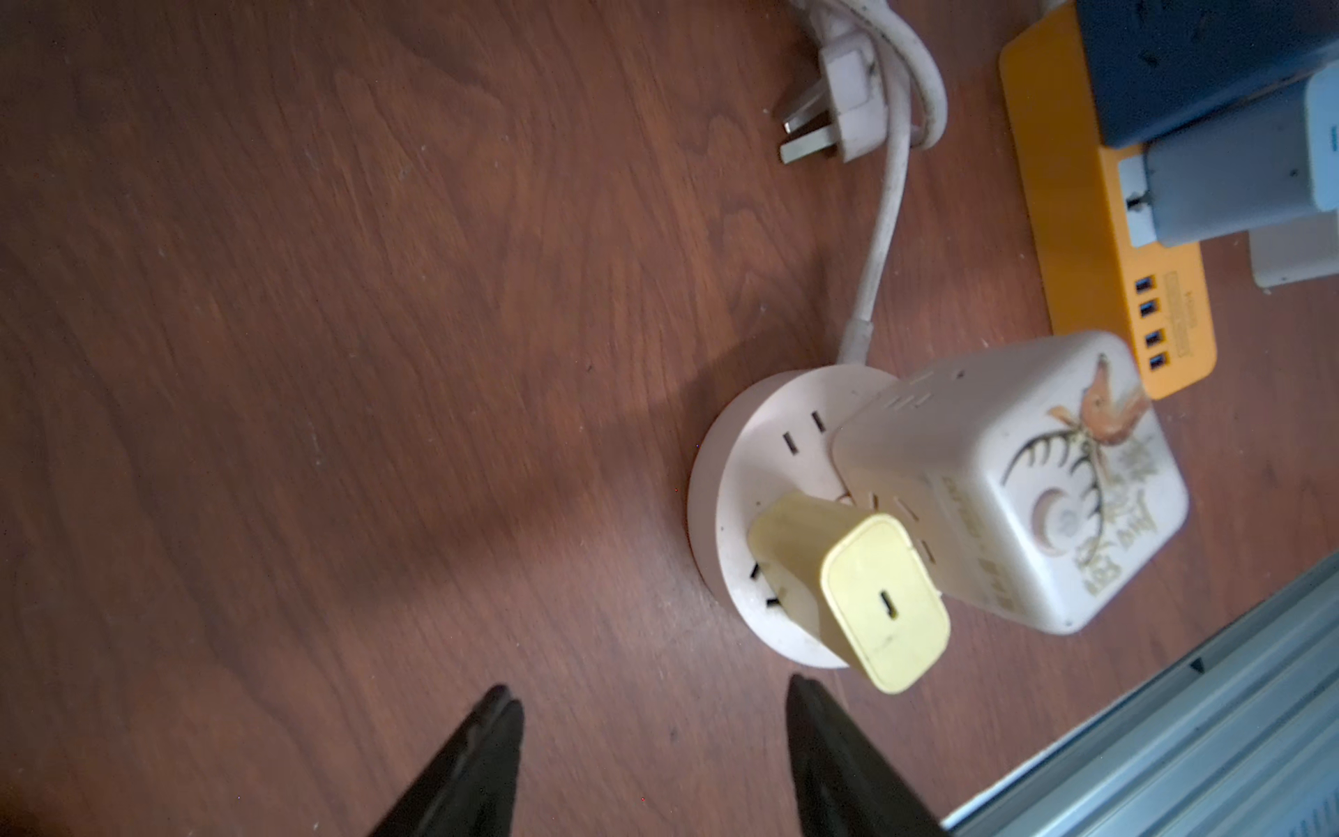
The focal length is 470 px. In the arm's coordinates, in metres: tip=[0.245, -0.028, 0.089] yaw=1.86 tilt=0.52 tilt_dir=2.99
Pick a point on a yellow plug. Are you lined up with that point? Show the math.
Yellow plug: pixel (871, 602)
Going straight down, the gripper lands at: (609, 570)
Gap right in the picture ≈ 0.056 m
Gap up in the picture ≈ 0.009 m, after correcting for the viewing angle (in raw pixels, the point is below the landing spot)
Picture right, in the arm's axes = (cos(yaw), sin(yaw)) = (cos(1.86), sin(1.86)) = (-0.285, 0.958)
Picture up, in the arm's axes = (-sin(yaw), cos(yaw)) = (-0.958, -0.285)
Move = gap right × picture right + gap up × picture up = 0.056 × (-0.285, 0.958) + 0.009 × (-0.958, -0.285) = (-0.025, 0.051) m
New position = tip + move = (0.245, -0.028) + (-0.025, 0.051) = (0.220, 0.023) m
Distance to move = √((-0.025)² + 0.051²) = 0.057 m
Lined up (within 0.02 m)? 0.057 ≥ 0.02, so no
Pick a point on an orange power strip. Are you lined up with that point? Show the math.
Orange power strip: pixel (1088, 238)
Going straight down, the gripper lands at: (609, 570)
Gap right in the picture ≈ 0.199 m
Gap up in the picture ≈ 0.123 m
Picture right, in the arm's axes = (cos(yaw), sin(yaw)) = (cos(1.86), sin(1.86)) = (-0.285, 0.958)
Picture up, in the arm's axes = (-sin(yaw), cos(yaw)) = (-0.958, -0.285)
Move = gap right × picture right + gap up × picture up = 0.199 × (-0.285, 0.958) + 0.123 × (-0.958, -0.285) = (-0.175, 0.156) m
New position = tip + move = (0.245, -0.028) + (-0.175, 0.156) = (0.070, 0.128) m
Distance to move = √((-0.175)² + 0.156²) = 0.234 m
Lined up (within 0.02 m)? 0.234 ≥ 0.02, so no
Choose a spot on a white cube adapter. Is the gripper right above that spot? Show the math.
White cube adapter: pixel (1015, 477)
Going straight down, the gripper lands at: (609, 570)
Gap right in the picture ≈ 0.082 m
Gap up in the picture ≈ 0.039 m
Picture right, in the arm's axes = (cos(yaw), sin(yaw)) = (cos(1.86), sin(1.86)) = (-0.285, 0.958)
Picture up, in the arm's axes = (-sin(yaw), cos(yaw)) = (-0.958, -0.285)
Move = gap right × picture right + gap up × picture up = 0.082 × (-0.285, 0.958) + 0.039 × (-0.958, -0.285) = (-0.061, 0.067) m
New position = tip + move = (0.245, -0.028) + (-0.061, 0.067) = (0.184, 0.039) m
Distance to move = √((-0.061)² + 0.067²) = 0.091 m
Lined up (within 0.02 m)? 0.091 ≥ 0.02, so no
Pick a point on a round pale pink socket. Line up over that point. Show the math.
Round pale pink socket: pixel (753, 448)
Going straight down, the gripper lands at: (609, 570)
Gap right in the picture ≈ 0.043 m
Gap up in the picture ≈ 0.043 m
Picture right, in the arm's axes = (cos(yaw), sin(yaw)) = (cos(1.86), sin(1.86)) = (-0.285, 0.958)
Picture up, in the arm's axes = (-sin(yaw), cos(yaw)) = (-0.958, -0.285)
Move = gap right × picture right + gap up × picture up = 0.043 × (-0.285, 0.958) + 0.043 × (-0.958, -0.285) = (-0.053, 0.029) m
New position = tip + move = (0.245, -0.028) + (-0.053, 0.029) = (0.192, 0.001) m
Distance to move = √((-0.053)² + 0.029²) = 0.060 m
Lined up already (within 0.02 m)? 0.060 ≥ 0.02, so no
